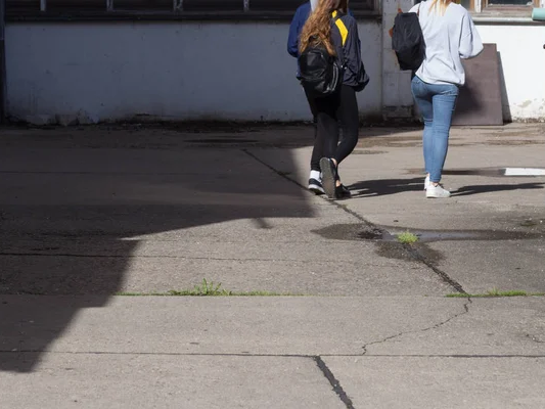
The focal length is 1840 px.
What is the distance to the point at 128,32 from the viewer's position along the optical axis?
28906mm

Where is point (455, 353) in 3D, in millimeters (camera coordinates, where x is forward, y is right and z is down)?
(7638, 762, 619)

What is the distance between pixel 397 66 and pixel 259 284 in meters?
20.0

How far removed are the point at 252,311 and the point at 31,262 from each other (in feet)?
7.18

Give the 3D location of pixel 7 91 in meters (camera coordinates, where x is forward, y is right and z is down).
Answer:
(28.75, -4.14, -1.77)

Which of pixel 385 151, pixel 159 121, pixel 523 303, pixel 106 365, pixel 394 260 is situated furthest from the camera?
pixel 159 121

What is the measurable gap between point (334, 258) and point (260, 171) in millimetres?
7961

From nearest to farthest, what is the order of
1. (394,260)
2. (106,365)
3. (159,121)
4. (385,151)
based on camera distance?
1. (106,365)
2. (394,260)
3. (385,151)
4. (159,121)

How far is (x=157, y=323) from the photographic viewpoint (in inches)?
328

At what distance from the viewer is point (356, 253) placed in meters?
11.2

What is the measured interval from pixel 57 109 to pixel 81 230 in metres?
16.8

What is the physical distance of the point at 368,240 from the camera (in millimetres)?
11959

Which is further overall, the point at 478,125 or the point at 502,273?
the point at 478,125

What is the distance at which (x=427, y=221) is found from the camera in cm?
1336

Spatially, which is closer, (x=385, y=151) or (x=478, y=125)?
(x=385, y=151)

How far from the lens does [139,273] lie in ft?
33.2

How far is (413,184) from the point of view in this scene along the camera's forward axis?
17.2 meters

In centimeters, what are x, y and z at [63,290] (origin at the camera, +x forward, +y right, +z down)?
(941, -107, 44)

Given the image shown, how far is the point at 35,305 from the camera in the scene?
29.1 feet

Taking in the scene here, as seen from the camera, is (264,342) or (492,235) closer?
(264,342)

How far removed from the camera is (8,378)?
6.89 meters

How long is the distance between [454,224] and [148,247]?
2704 millimetres

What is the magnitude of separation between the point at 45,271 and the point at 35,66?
748 inches
